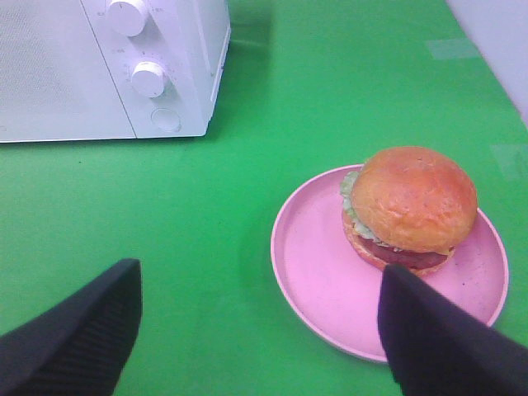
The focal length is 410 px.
so is the pink plate at (318, 273) left of the tool tip or what -> no
so is the burger at (408, 207) left of the tool tip or what -> no
How far ahead along the tool axis is the pink plate at (318, 273) from the TCP? Round it. -> 9 in
